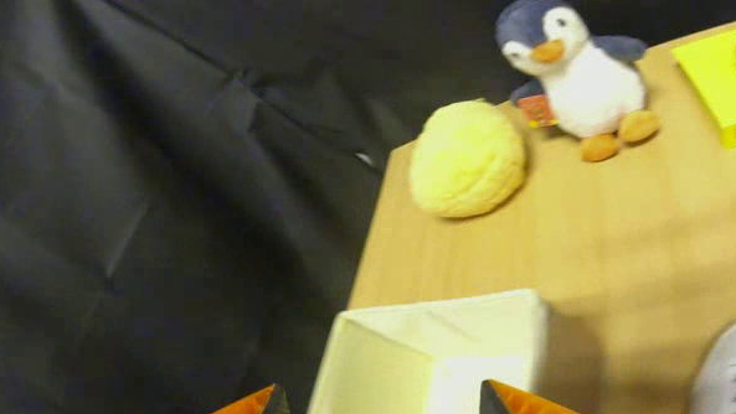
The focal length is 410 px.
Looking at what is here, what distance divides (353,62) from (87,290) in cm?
77.7

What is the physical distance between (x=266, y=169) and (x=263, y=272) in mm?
287

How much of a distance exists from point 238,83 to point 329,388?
0.87 meters

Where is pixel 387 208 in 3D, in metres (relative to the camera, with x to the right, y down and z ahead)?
(0.035, 0.004, 0.726)

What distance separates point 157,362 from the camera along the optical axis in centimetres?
68.8

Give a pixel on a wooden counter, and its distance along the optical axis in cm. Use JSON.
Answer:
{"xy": [685, 246], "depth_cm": 31.0}

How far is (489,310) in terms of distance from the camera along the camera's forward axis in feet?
0.95

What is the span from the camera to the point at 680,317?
276 mm

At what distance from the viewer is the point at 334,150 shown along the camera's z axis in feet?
3.54

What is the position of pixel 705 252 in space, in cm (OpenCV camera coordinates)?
(32.4, 4.5, 28.9)

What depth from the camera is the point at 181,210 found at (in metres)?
0.82

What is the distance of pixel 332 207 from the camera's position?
1084 millimetres

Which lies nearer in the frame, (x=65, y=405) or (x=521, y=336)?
(x=521, y=336)

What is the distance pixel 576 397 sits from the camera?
309 mm

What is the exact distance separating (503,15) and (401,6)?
32.2cm

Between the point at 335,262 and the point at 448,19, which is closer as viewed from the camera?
the point at 448,19

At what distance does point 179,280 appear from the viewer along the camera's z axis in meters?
0.78

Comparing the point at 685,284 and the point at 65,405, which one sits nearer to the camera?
the point at 685,284
